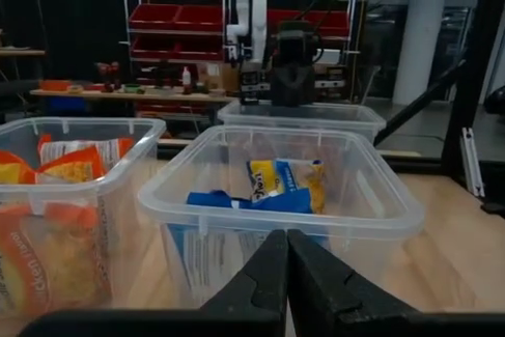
Fingertips to the orange-yellow Maruchan packet at <1, 167>: how far? (in millimetres) Leave out the unit. 330
how far from the orange Maruchan packet at <77, 167> are the gripper tips right now
(in millimetres) Leave out the unit. 304
